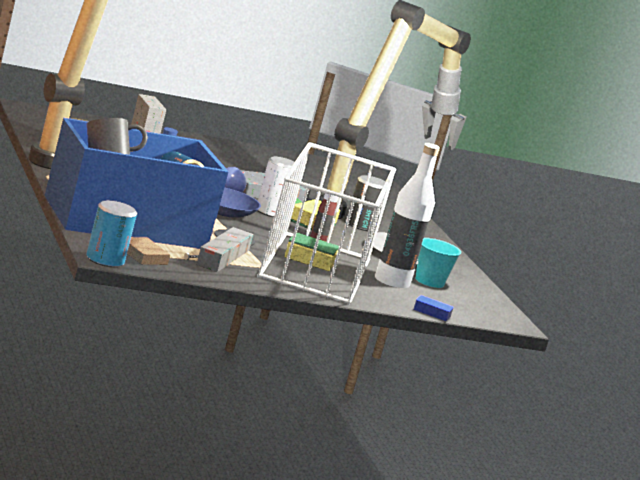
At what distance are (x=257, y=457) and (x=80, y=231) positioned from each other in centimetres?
145.5

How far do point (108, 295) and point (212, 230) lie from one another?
212.7 centimetres

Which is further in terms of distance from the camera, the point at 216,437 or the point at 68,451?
the point at 216,437

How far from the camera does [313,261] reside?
13.233 feet

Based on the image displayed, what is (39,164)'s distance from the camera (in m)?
4.19

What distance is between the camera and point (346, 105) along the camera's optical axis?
597.7cm

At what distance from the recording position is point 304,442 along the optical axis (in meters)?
5.32

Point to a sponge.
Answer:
[306, 252]

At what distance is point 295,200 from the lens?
433.7 centimetres

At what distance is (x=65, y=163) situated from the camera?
3.90m

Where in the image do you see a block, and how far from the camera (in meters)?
(433, 308), 3.930 meters

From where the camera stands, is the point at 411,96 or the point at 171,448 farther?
the point at 411,96

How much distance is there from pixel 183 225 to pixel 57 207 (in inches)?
10.00

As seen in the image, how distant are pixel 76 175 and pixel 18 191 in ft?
9.86

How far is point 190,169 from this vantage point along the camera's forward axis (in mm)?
3875

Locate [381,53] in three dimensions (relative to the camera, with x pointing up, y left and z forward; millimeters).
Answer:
(419, -138, 4388)

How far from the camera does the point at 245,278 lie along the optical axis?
3.85 meters

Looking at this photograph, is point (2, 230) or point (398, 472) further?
point (2, 230)

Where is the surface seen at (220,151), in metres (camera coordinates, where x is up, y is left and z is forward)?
(0.213, 0.240, 4.714)
